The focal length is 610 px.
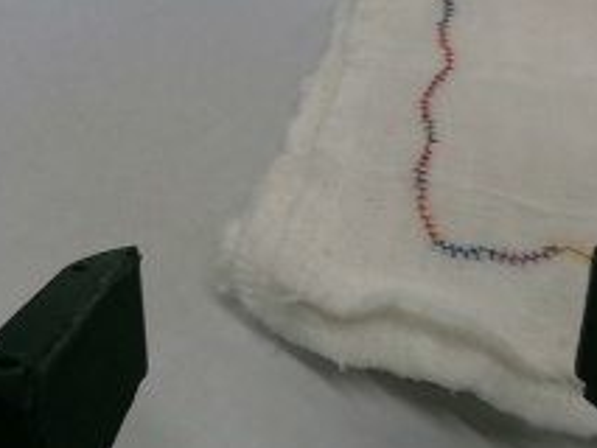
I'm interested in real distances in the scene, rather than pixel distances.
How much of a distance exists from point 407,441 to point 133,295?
0.244ft

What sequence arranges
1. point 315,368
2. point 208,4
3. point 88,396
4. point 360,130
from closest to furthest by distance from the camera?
point 88,396, point 315,368, point 360,130, point 208,4

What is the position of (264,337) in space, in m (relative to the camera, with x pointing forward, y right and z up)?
(0.154, -0.008, -0.029)

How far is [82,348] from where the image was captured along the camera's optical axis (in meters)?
0.075

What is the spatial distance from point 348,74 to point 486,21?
0.046 meters

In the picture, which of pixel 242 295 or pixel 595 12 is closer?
pixel 242 295

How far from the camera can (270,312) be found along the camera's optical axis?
0.481 ft

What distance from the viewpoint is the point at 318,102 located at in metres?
0.184

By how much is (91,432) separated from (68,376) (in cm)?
1.0

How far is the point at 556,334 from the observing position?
4.95 inches

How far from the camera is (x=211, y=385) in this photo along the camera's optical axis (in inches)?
5.85

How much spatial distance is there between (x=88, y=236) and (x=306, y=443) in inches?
3.63

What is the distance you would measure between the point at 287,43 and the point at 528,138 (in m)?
0.102

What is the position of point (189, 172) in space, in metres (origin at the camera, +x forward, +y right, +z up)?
(0.193, -0.034, 0.016)

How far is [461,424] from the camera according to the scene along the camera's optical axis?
0.134 metres

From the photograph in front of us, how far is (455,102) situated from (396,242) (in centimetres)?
4.9

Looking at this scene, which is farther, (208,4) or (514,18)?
(208,4)

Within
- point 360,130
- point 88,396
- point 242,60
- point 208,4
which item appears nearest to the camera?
point 88,396

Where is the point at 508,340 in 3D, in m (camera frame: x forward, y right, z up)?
(0.126, 0.044, -0.024)

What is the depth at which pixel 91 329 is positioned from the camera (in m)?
0.077

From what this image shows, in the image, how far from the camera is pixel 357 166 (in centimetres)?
16.1

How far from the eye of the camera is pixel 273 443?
0.452 feet

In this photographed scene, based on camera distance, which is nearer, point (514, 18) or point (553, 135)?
point (553, 135)
